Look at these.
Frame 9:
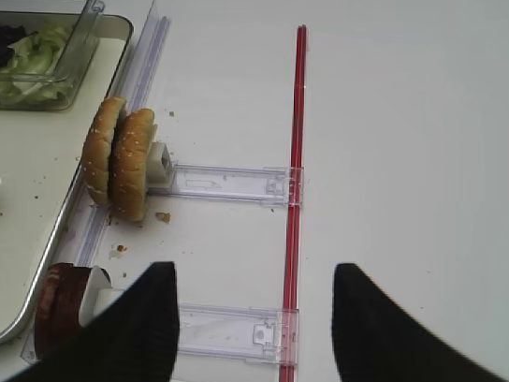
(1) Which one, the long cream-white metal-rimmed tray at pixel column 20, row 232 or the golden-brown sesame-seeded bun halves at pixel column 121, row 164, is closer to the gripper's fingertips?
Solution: The golden-brown sesame-seeded bun halves
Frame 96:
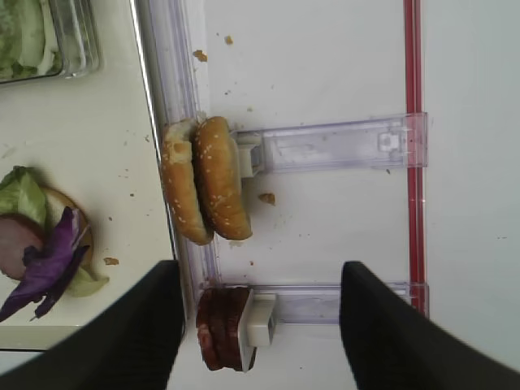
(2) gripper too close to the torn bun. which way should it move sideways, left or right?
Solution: Right
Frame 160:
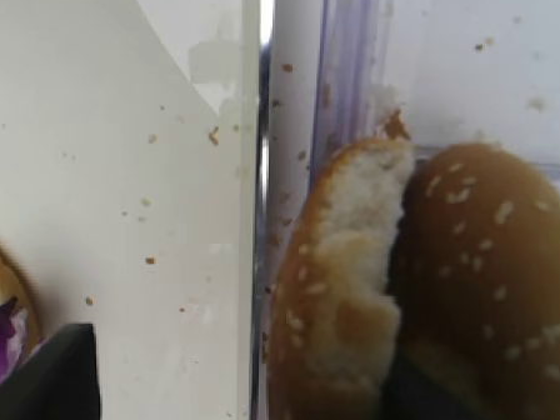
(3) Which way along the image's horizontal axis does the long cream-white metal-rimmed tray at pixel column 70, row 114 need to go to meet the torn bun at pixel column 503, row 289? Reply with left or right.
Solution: Right
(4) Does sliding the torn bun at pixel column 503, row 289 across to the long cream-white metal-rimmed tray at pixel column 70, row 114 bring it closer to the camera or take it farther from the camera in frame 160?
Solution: Farther
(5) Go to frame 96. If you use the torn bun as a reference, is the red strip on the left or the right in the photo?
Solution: Right
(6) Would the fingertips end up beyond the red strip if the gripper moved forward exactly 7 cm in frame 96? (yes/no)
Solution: No
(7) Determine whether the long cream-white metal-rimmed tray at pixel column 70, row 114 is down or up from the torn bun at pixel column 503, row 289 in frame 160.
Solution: Up
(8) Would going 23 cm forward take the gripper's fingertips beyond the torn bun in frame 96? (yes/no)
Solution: Yes
